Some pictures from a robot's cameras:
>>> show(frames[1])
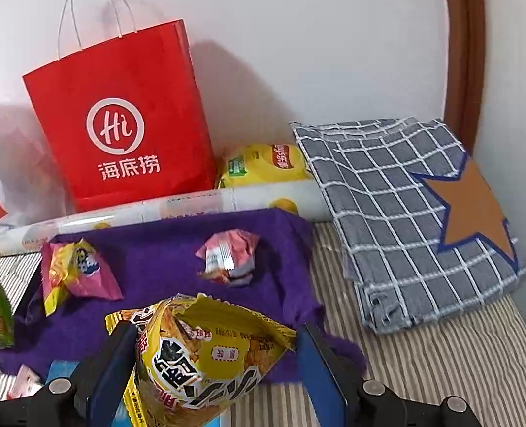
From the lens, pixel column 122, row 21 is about 14.3 inches away.
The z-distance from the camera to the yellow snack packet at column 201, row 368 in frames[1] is 3.2 inches.
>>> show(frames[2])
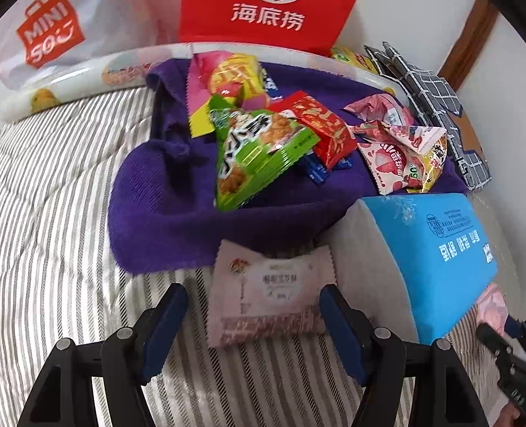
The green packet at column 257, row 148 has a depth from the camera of 4.6 inches.
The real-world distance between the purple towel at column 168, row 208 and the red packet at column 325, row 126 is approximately 4.6 inches.
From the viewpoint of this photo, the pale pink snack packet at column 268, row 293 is 4.2 inches away.
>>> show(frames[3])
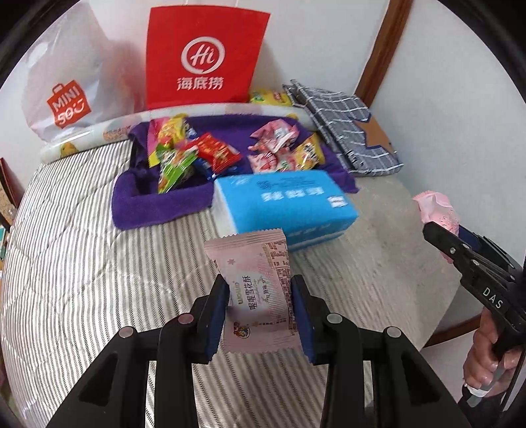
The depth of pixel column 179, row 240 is 8.5 inches.
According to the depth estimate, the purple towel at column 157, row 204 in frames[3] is 8.1 inches from the camera.
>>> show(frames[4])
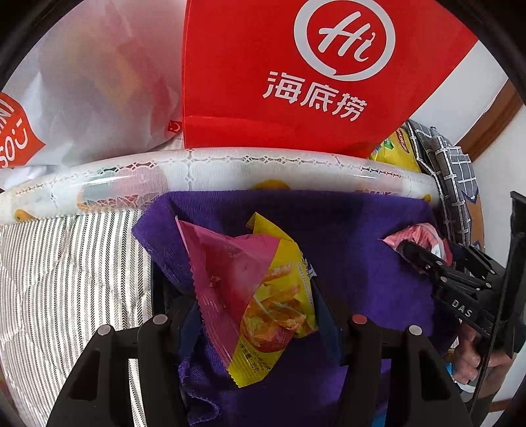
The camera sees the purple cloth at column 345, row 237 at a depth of 7.3 inches.
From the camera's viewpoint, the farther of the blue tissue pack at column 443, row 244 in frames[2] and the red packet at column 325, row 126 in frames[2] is the red packet.
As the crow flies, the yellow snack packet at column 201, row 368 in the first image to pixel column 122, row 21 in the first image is 19.1 inches.
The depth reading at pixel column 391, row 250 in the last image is 7.7 inches.
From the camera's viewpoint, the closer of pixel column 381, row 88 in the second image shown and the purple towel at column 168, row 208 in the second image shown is the purple towel at column 168, row 208 in the second image shown.
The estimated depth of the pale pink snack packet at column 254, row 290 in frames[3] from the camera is 4.2 inches.
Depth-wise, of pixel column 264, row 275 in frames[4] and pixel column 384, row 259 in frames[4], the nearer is pixel column 264, row 275 in frames[4].
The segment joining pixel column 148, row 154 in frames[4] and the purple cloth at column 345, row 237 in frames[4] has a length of 7.4 inches.
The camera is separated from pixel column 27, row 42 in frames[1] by 13.2 inches.
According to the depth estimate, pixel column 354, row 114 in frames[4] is 6.1 inches from the camera.
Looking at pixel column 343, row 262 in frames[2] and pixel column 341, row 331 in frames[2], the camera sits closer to pixel column 341, row 331 in frames[2].
